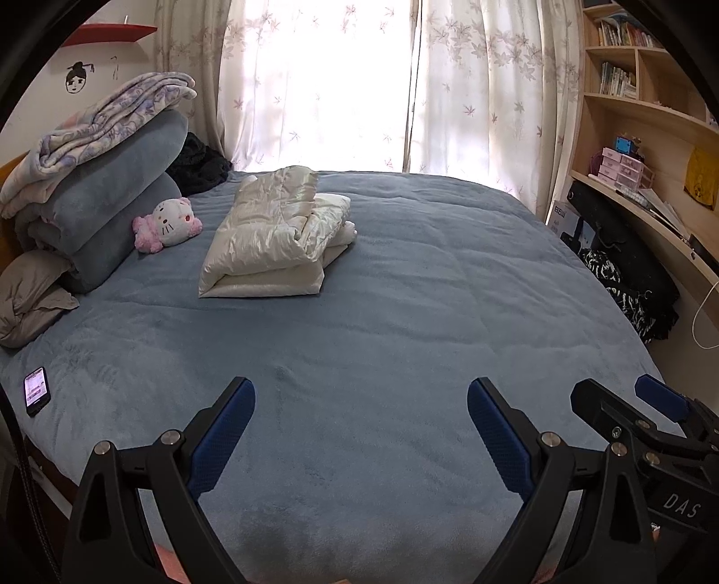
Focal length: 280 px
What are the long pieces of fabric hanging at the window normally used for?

blocking light and giving privacy

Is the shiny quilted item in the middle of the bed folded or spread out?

folded up

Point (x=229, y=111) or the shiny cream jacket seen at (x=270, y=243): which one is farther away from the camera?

point (x=229, y=111)

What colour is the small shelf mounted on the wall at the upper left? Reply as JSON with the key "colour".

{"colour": "red"}

